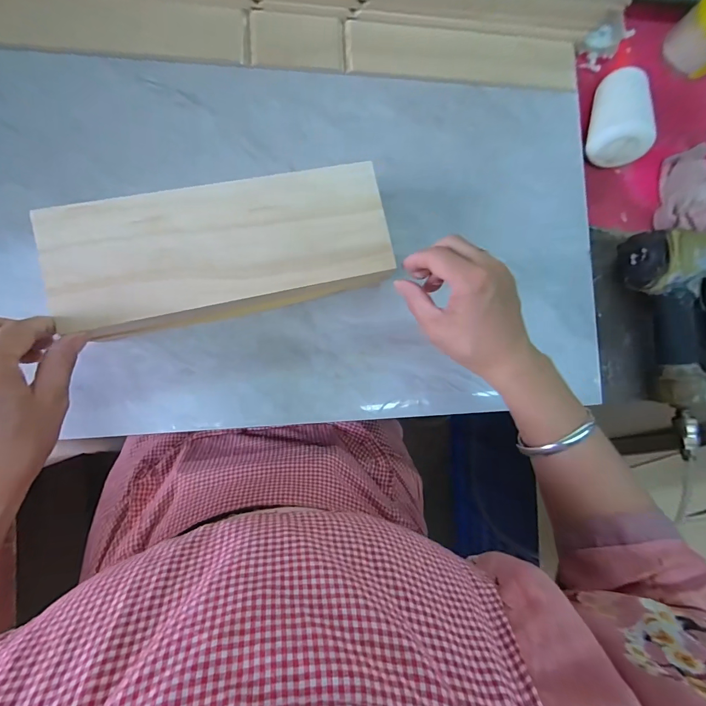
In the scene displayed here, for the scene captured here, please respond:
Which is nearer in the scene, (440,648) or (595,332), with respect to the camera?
(440,648)

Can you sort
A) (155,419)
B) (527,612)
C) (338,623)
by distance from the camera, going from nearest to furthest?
(338,623) < (527,612) < (155,419)

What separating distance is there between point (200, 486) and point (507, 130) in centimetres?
50.1

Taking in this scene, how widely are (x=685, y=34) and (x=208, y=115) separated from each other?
59.0 cm

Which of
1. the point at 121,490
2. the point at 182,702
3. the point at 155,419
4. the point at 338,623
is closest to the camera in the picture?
the point at 182,702

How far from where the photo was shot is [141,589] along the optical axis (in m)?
0.182

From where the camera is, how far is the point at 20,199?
1.175 ft

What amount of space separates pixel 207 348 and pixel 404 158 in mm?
291

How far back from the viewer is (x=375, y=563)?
0.200m

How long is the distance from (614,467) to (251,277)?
334mm

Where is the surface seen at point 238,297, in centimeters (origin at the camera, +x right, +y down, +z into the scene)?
(-10.0, -4.8, 33.1)

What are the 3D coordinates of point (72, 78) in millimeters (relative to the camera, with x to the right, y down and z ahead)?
(-276, -269, 373)

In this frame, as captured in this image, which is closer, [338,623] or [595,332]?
[338,623]

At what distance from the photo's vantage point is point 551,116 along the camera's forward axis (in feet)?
1.451

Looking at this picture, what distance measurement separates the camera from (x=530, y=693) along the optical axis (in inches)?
6.56

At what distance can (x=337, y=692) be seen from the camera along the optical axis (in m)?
0.139

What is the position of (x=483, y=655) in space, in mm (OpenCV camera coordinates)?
(59, 137, 174)

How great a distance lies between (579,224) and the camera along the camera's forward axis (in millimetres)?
435

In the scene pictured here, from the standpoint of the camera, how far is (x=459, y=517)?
1.048m

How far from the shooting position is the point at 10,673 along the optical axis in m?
0.154

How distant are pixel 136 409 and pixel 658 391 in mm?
563

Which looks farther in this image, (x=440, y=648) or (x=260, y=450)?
(x=260, y=450)

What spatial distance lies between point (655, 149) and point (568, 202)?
0.640ft
